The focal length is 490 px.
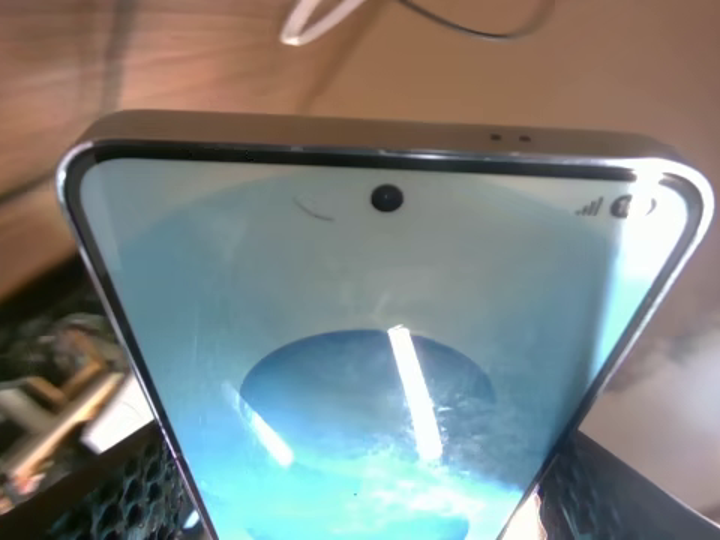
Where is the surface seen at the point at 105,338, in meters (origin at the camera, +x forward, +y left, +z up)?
(0.455, 0.238, -0.064)

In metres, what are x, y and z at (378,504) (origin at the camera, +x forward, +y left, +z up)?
(0.096, -0.004, -0.046)

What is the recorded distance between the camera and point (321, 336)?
0.221ft

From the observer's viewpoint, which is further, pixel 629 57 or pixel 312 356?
pixel 629 57

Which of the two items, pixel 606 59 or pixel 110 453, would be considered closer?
pixel 110 453

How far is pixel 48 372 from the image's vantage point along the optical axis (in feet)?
1.374

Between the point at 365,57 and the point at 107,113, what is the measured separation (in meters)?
0.582

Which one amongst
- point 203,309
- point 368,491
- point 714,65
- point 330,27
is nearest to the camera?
point 203,309

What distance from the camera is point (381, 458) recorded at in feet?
0.281

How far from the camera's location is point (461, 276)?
62 mm

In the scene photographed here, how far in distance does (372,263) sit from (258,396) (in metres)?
0.030

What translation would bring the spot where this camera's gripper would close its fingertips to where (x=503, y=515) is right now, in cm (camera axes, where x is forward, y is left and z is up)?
(0.4, -3.0, -1.6)

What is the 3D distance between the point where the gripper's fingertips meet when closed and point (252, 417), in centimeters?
2.6

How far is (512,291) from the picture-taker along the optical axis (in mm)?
63

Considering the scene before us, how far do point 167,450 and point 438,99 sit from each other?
0.797 m

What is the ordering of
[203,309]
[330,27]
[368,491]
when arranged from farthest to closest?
[330,27] > [368,491] > [203,309]

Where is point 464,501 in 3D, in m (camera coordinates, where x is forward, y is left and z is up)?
(0.095, -0.021, -0.046)

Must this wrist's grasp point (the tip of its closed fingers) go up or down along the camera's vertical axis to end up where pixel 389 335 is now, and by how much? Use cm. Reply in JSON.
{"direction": "up", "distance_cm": 2.5}

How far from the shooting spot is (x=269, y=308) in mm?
64

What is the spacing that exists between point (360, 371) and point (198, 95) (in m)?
0.394

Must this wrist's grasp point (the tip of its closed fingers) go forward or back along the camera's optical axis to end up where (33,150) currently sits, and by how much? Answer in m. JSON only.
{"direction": "forward", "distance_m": 0.173}

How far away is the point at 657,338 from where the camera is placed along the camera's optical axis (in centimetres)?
91.0

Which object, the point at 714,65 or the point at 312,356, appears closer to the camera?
the point at 312,356

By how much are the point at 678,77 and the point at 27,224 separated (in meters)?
0.813

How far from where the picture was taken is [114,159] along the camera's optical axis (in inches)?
2.10

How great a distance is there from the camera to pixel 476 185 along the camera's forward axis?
0.055 metres

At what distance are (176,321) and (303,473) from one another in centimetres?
4.0
